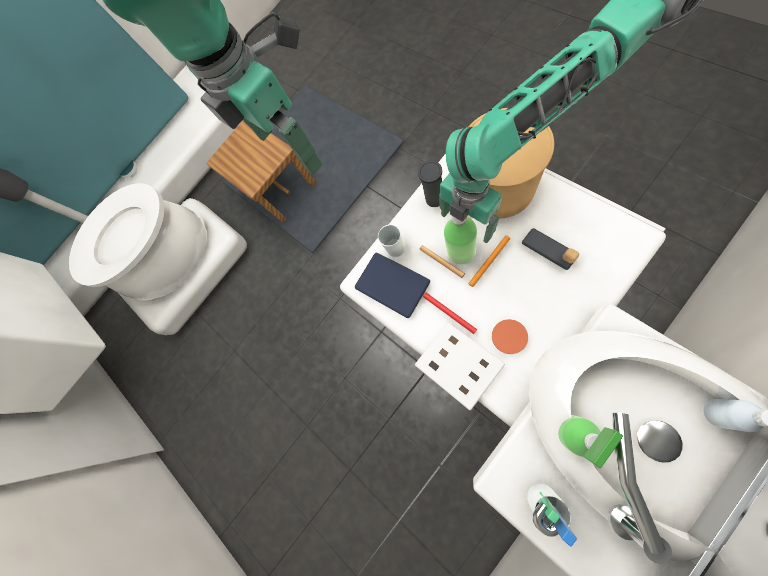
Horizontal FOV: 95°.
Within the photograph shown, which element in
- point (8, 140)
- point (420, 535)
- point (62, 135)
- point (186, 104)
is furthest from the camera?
point (186, 104)

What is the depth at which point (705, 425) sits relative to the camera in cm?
67.2

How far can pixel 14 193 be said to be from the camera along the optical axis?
5.692 feet

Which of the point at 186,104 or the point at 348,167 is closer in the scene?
the point at 348,167

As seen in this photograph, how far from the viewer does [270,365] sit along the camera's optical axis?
6.261 feet

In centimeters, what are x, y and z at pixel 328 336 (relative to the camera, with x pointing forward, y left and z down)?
(187.6, 29.4, 25.7)

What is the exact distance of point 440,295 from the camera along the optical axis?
0.930 metres

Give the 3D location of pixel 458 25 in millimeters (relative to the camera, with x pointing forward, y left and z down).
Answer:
(2211, -466, -1641)

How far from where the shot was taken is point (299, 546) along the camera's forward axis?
1642mm

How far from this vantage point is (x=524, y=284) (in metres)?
0.888

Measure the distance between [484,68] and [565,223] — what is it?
164.0 centimetres

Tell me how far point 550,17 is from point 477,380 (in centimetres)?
231.1

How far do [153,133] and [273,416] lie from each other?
1.885m

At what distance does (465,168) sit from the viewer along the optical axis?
55.3cm

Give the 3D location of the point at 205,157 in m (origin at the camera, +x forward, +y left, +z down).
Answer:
(2.263, 1.142, -0.835)

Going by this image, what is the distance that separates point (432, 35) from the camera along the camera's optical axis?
2.237 meters

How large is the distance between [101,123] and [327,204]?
1.325 metres

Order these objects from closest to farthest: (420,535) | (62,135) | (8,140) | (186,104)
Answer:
(420,535)
(8,140)
(62,135)
(186,104)

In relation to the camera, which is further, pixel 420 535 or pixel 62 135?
pixel 62 135

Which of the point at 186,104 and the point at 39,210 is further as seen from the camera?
the point at 186,104

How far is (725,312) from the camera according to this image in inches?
46.62

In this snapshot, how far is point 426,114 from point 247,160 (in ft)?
3.476

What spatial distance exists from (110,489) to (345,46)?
2.812 meters
